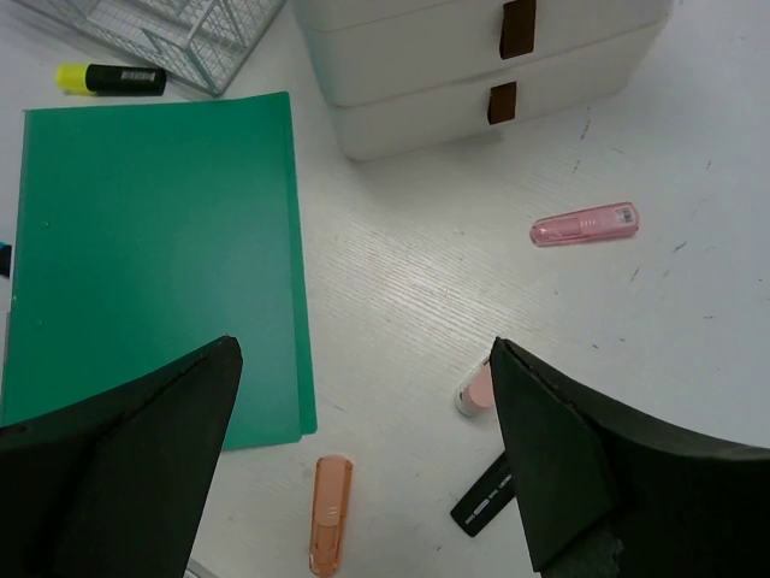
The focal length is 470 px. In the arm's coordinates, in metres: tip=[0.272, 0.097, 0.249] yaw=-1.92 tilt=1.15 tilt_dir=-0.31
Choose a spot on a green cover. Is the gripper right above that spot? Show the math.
Green cover: at (159, 240)
Where the gripper would land: (402, 392)
Offset right in the picture ≈ -0.211 m
Offset up in the picture ≈ 0.130 m
Picture right, in the arm's axes = (cos(yaw), sin(yaw)) = (cos(-1.92), sin(-1.92)) = (-0.342, -0.940)
Picture up, in the arm's axes = (-sin(yaw), cos(yaw)) = (0.940, -0.342)
Move = offset right · picture right + offset up · picture up = -0.211 · (-0.342, -0.940) + 0.130 · (0.940, -0.342) = (0.194, 0.154) m
New position = tip + move = (0.272, 0.097) + (0.194, 0.154) = (0.466, 0.251) m
Length of the move = √(0.194² + 0.154²) = 0.248 m
Lined up (within 0.02 m)? 0.248 ≥ 0.02, so no
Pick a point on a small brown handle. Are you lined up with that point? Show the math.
Small brown handle: at (517, 39)
Where the gripper would land: (402, 392)
Offset right in the picture ≈ 0.083 m
Offset up in the picture ≈ 0.217 m
Picture right, in the arm's axes = (cos(yaw), sin(yaw)) = (cos(-1.92), sin(-1.92)) = (-0.342, -0.940)
Picture up, in the arm's axes = (-sin(yaw), cos(yaw)) = (0.940, -0.342)
Move = offset right · picture right + offset up · picture up = 0.083 · (-0.342, -0.940) + 0.217 · (0.940, -0.342) = (0.176, -0.152) m
New position = tip + move = (0.272, 0.097) + (0.176, -0.152) = (0.448, -0.055) m
Length of the move = √(0.176² + (-0.152)²) = 0.233 m
Lined up (within 0.02 m)? 0.233 ≥ 0.02, so no
